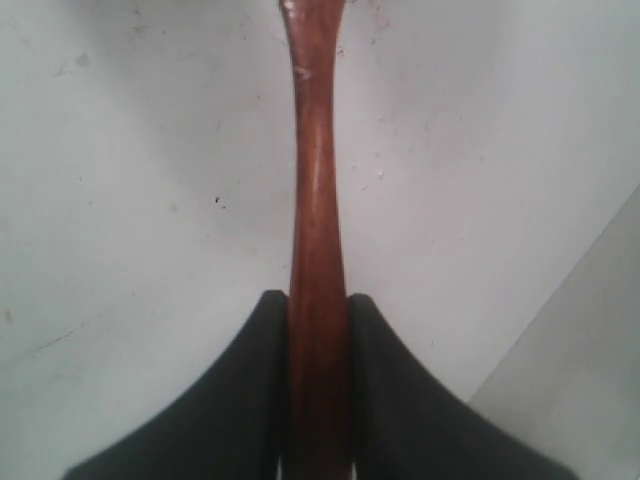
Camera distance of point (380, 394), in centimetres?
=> 7.7
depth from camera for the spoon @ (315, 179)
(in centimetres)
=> 10.6
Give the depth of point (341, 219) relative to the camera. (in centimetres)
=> 31.3
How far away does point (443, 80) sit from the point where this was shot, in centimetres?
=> 33.9
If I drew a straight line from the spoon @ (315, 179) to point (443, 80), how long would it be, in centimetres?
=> 26.2
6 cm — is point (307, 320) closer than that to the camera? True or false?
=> False
